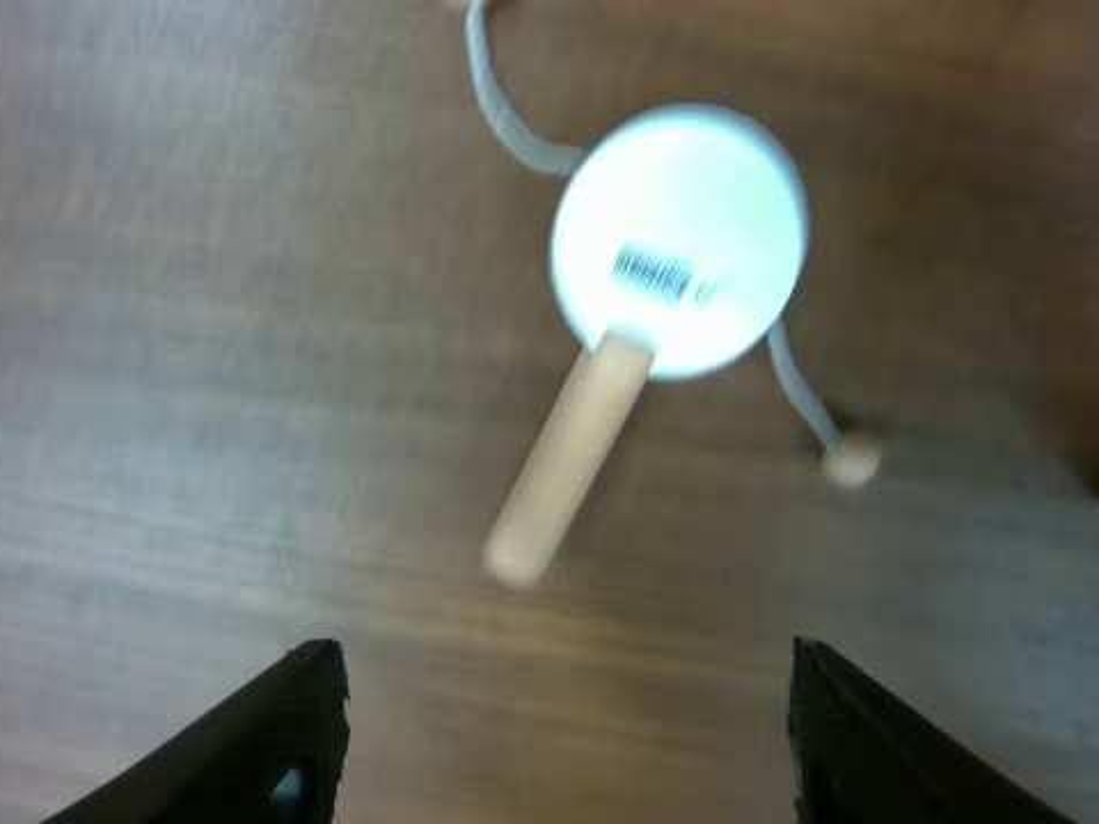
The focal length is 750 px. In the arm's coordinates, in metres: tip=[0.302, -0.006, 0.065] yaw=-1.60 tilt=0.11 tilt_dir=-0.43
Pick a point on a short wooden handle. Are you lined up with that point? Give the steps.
Short wooden handle: pixel (607, 376)
Spot straight below the gripper: (553, 470)
Offset right in the image ≈ 0.010 m
Offset up in the image ≈ 0.019 m
Image right, in the arm's axes = (cos(yaw), sin(yaw)) = (cos(-1.60), sin(-1.60)) = (-0.029, -1.000)
Image up, in the arm's axes = (-sin(yaw), cos(yaw)) = (1.000, -0.029)
Move = offset right × image right + offset up × image up = 0.010 × (-0.029, -1.000) + 0.019 × (1.000, -0.029) = (0.019, -0.011) m
New position = tip + move = (0.302, -0.006) + (0.019, -0.011) = (0.321, -0.017) m
Distance to move = √(0.019² + (-0.011)²) = 0.022 m
Lined up (within 0.02 m)? 0.022 ≥ 0.02, so no
